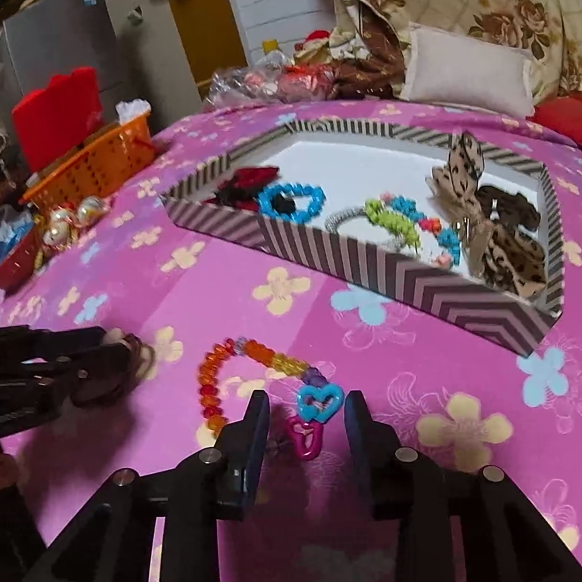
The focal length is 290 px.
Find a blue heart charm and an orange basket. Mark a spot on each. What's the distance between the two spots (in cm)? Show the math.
Blue heart charm: at (308, 411), depth ≈ 13.0 cm
Orange basket: at (121, 152), depth ≈ 43.1 cm
Offset across the image ≈ 53.5 cm
Depth offset = 43.1 - 13.0 = 30.1 cm
Straight-line distance = sqrt(offset across the image^2 + depth offset^2) = sqrt(53.5^2 + 30.1^2) = 61.4 cm
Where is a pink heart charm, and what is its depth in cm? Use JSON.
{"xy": [305, 437], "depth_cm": 12.5}
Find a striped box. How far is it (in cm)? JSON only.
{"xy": [506, 319], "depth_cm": 11.5}
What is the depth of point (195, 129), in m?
0.580
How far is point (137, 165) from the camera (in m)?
0.480
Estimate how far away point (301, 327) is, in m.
0.164
